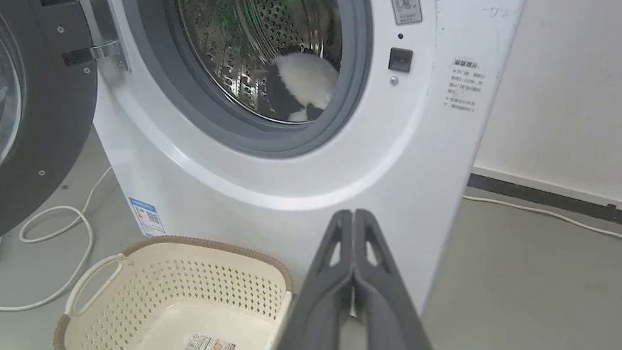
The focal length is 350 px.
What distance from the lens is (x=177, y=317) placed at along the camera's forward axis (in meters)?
0.649

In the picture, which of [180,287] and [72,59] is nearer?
[72,59]

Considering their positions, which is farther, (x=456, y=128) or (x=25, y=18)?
(x=25, y=18)

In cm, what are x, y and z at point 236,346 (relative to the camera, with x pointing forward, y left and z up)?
(59.5, 13.1, -29.9)

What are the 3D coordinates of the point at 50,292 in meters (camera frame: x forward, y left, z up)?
(0.711, 0.522, -0.235)

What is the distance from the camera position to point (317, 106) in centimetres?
65.6

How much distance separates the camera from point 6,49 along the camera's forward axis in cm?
38.7

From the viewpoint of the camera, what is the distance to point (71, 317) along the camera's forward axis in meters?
0.494

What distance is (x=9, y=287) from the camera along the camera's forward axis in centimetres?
72.4

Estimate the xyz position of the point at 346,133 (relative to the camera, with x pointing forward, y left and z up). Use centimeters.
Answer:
(43.3, -4.3, 5.1)

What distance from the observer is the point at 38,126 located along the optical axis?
46.9cm

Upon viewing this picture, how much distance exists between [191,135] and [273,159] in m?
0.147

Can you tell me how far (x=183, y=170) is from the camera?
59.0 centimetres

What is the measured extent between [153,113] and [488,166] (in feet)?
2.619

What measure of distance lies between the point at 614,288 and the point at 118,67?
1027 mm

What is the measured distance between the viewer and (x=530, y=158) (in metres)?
0.836

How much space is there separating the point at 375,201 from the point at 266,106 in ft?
1.113

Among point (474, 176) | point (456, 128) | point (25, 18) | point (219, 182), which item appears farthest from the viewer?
point (474, 176)

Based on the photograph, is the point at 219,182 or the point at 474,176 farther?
the point at 474,176

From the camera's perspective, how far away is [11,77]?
396mm

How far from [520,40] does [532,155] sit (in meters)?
0.283

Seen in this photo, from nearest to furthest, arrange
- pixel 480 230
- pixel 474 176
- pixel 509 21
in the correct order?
pixel 509 21
pixel 480 230
pixel 474 176

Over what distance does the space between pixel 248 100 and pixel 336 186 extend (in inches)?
10.75
